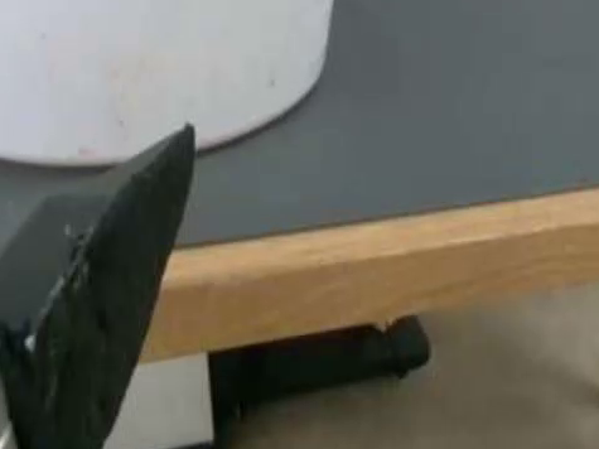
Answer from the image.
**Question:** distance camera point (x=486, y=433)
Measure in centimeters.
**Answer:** around 120.8 centimeters

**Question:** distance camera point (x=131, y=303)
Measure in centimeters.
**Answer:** around 10.9 centimeters

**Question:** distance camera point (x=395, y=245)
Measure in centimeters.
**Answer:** around 21.8 centimeters

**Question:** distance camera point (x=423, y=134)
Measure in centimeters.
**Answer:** around 28.4 centimeters

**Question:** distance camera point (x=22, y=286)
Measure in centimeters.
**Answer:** around 8.9 centimeters

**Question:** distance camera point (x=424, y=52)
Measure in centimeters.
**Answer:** around 36.7 centimeters

